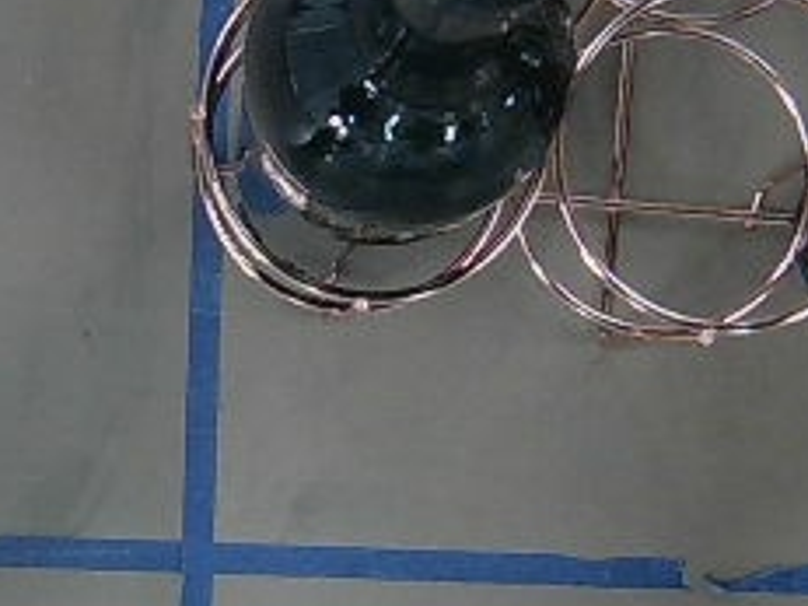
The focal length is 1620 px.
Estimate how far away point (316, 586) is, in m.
0.508
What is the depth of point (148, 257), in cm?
50.3
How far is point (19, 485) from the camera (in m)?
0.503
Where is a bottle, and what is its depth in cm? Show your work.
Position in the image: (407, 61)
Opposite edges: (253, 11), (573, 44)
Size in pixels = √((573 − 253)² + (44 − 11)²) = 322 px
True size ≈ 6.8 cm
Distance from the camera = focal length × true size ÷ size in pixels = 1620 × 6.8 ÷ 322 = 34.2 cm
